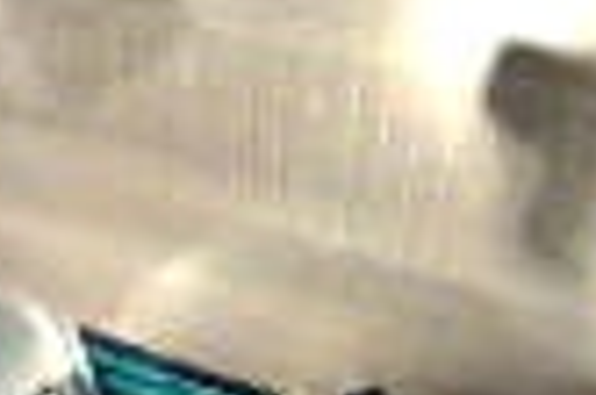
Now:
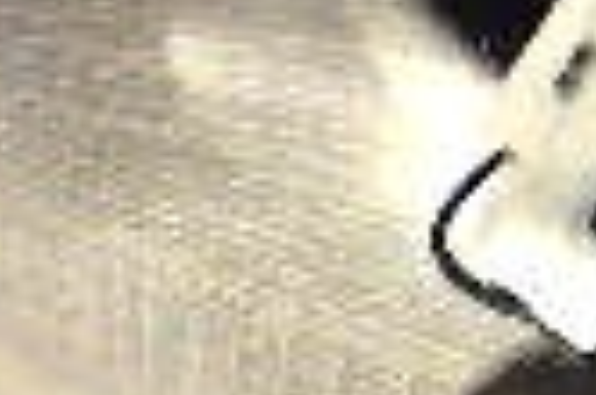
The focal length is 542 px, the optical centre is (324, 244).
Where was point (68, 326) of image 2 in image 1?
[125, 100]
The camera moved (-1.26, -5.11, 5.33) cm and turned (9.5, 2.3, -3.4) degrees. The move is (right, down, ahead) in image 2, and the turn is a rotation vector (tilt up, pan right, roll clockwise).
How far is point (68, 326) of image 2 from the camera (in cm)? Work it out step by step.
Match in image 1: (125, 100)
Lens distortion: too large to triangulate
Estimated depth ≈ 13.1 cm
